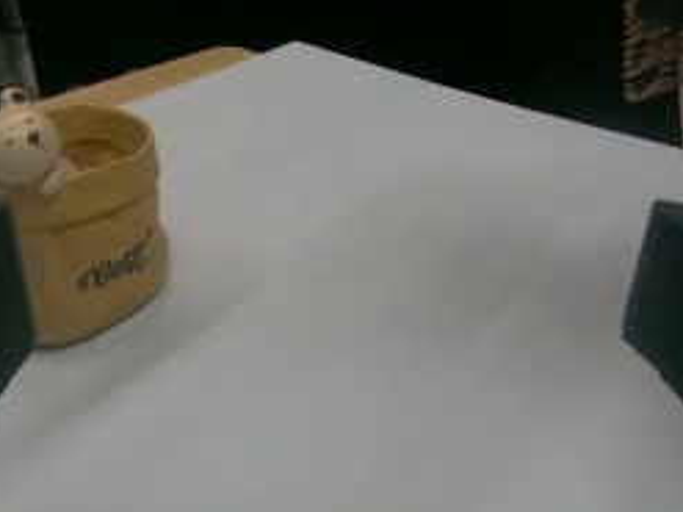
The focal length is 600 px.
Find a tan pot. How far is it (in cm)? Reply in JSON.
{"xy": [92, 239], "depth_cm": 23.5}
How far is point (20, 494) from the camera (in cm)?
20.0
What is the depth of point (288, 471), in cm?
21.2
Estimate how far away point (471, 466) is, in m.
0.22
